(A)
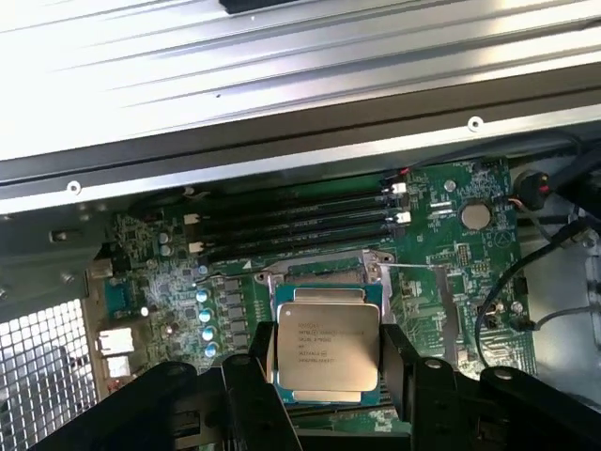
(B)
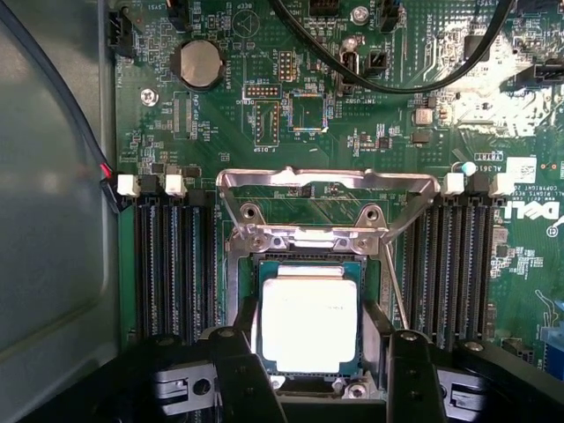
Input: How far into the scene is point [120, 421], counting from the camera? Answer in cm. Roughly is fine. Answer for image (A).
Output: 8
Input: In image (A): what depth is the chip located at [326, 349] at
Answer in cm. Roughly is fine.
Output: 14
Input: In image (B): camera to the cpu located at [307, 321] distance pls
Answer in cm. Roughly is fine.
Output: 15
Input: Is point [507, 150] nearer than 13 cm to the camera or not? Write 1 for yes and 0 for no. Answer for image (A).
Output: 0
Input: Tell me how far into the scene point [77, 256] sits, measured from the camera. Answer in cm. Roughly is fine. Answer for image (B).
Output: 14
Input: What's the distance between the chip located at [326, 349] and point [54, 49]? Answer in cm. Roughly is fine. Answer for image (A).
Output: 34
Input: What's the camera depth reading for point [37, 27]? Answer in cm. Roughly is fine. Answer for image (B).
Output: 12
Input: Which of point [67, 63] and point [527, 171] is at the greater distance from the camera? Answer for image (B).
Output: point [527, 171]
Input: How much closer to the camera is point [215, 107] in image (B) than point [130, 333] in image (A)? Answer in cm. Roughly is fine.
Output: 10
